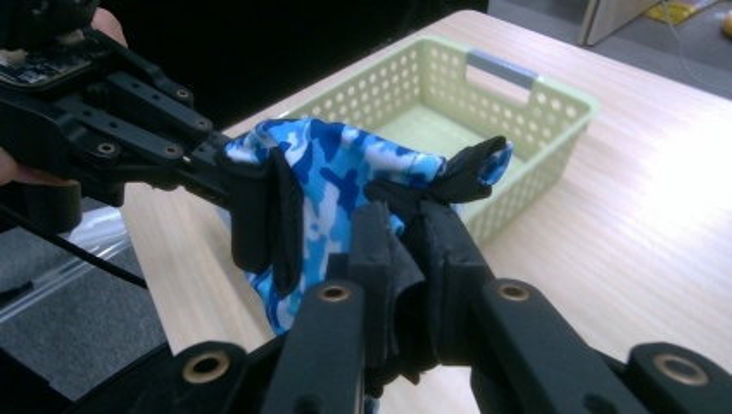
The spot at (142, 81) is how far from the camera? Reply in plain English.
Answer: Looks like 177 mm.
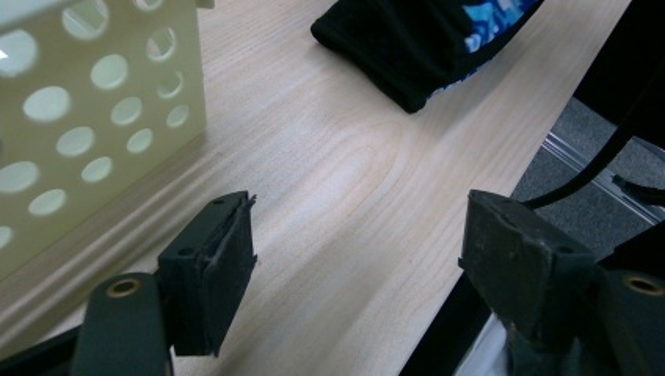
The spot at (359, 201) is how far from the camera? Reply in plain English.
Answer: Looks like 143 mm.
